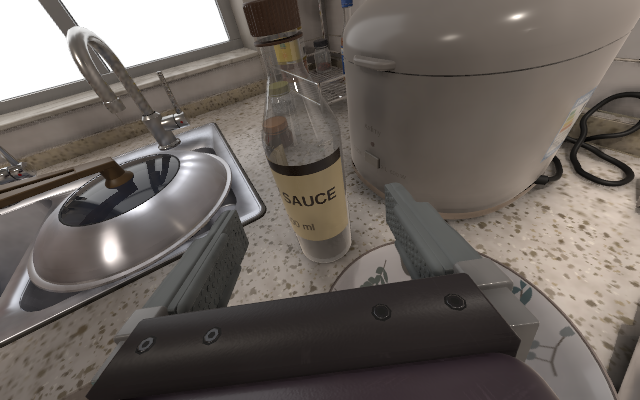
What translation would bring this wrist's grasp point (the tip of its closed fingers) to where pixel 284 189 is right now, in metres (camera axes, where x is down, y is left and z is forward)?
(-0.019, 0.026, 0.047)

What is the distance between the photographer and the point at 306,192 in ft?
0.63

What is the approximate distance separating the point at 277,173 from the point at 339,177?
0.174ft

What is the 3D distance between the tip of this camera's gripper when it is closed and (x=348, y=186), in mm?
219

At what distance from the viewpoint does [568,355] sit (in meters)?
0.14

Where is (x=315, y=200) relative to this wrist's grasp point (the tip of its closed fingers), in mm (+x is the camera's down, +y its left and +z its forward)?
(-10, -1, 46)

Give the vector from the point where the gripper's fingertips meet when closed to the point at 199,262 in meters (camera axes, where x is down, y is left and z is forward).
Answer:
(0.018, 0.050, -0.048)

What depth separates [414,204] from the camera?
115mm

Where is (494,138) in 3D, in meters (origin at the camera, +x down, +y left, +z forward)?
(-0.055, -0.156, 0.206)

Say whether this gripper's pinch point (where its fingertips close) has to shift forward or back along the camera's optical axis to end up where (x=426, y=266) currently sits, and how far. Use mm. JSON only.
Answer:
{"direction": "back", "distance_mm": 59}

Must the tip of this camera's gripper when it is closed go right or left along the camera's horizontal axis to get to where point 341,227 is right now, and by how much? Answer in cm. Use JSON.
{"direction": "right", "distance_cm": 2.7}

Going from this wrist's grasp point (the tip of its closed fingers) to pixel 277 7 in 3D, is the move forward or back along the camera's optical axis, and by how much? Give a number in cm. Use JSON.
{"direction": "back", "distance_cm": 2.7}

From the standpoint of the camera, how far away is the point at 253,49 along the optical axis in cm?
75.4

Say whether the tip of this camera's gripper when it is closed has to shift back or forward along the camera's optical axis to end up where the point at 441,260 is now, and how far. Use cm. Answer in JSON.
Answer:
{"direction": "back", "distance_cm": 7.2}

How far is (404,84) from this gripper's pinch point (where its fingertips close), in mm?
150

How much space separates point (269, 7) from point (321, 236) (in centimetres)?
18.0

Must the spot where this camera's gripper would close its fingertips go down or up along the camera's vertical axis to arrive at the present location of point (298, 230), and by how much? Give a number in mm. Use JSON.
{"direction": "down", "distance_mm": 21}

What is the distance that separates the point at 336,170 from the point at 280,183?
0.05m

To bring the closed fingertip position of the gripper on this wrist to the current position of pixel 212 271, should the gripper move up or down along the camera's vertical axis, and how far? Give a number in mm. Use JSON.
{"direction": "down", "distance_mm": 24}

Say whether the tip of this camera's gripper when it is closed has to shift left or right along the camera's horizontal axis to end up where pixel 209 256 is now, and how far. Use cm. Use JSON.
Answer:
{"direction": "left", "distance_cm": 4.7}
